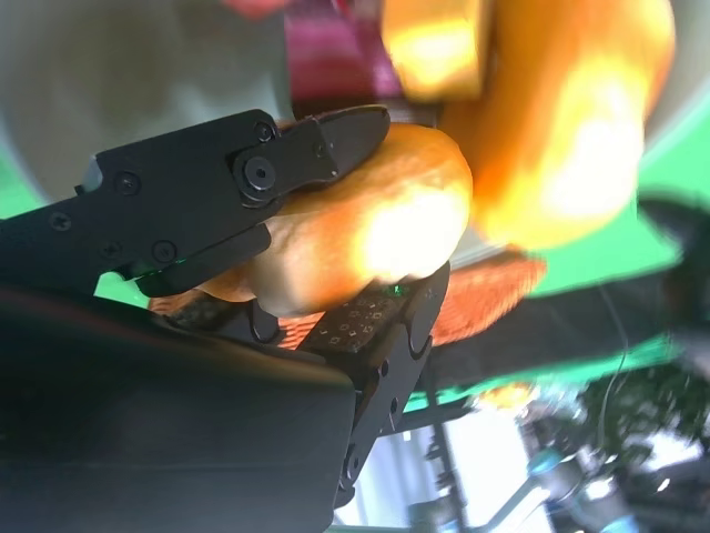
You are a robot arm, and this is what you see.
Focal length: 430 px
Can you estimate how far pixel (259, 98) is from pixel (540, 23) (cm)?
13.7 cm
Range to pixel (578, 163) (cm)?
11.5 cm
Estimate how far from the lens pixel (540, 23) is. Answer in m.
0.108 m
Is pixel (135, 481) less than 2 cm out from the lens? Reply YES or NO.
NO
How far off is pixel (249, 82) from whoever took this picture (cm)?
19.8 cm
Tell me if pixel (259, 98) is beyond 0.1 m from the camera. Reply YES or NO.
YES
